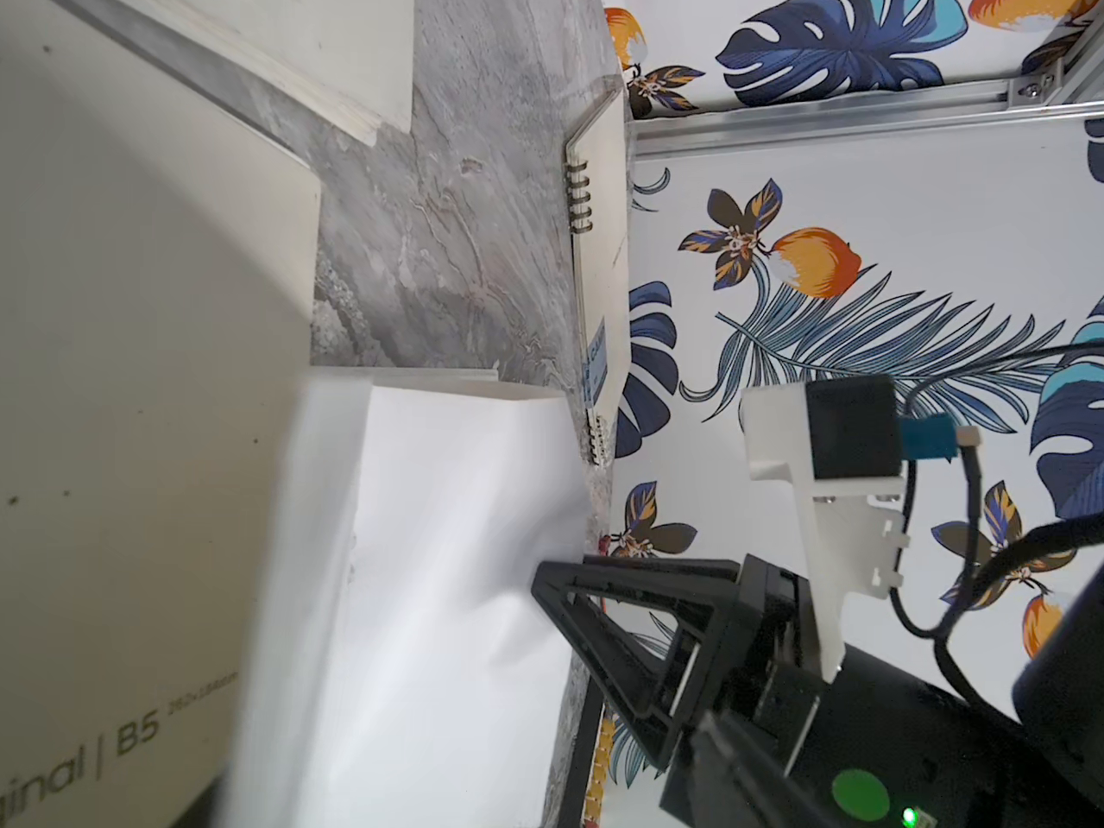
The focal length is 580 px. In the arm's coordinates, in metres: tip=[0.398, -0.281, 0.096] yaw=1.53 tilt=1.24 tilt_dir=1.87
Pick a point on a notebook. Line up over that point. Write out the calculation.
Notebook: pixel (588, 145)
Where the gripper would land: (147, 662)
Gap right in the picture: about 0.350 m
Gap up in the picture: about 0.189 m
Picture right, in the arm's axes = (cos(yaw), sin(yaw)) = (cos(1.53), sin(1.53)) = (0.041, 0.999)
Picture up, in the arm's axes = (-sin(yaw), cos(yaw)) = (-0.999, 0.041)
Move = gap right * picture right + gap up * picture up = 0.350 * (0.041, 0.999) + 0.189 * (-0.999, 0.041) = (-0.174, 0.357) m
Goal = tip + move = (0.398, -0.281) + (-0.174, 0.357) = (0.224, 0.076) m
Distance to move = sqrt((-0.174)^2 + 0.357^2) = 0.397 m
Lined up already (within 0.02 m)? 0.397 >= 0.02, so no
